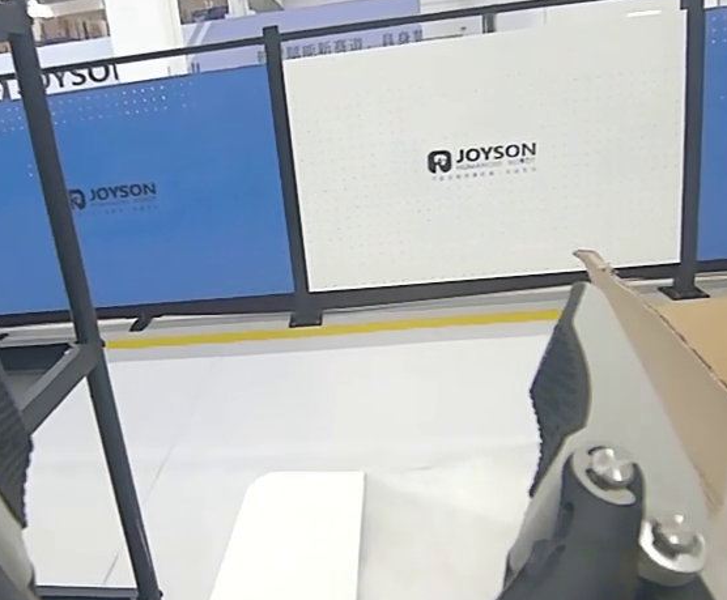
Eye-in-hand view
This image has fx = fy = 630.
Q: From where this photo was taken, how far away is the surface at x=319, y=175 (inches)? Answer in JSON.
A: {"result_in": 94.3}
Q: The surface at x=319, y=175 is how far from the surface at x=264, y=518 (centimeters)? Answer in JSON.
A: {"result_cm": 193.3}
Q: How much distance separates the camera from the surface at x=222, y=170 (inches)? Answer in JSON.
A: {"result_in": 93.5}
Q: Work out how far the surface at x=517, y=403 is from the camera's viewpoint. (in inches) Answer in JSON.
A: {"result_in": 76.1}
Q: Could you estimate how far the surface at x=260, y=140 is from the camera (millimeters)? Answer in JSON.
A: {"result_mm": 2337}
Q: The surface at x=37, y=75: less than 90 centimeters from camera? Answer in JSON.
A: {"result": true}
